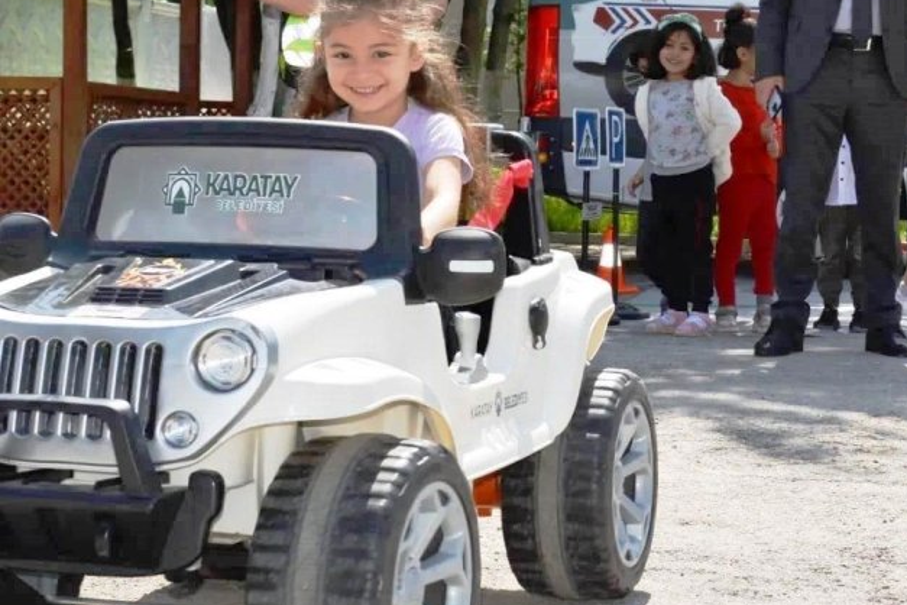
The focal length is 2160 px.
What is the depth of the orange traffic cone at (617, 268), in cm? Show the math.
Endpoints: (607, 226), (634, 295)
True size ≈ 36.7 cm
Size in the image = √((634 − 607)² + (295 − 226)²) = 74 px
Depth = focal length × true size ÷ size in the image = 2160 × 36.7 ÷ 74 = 1071.2 cm
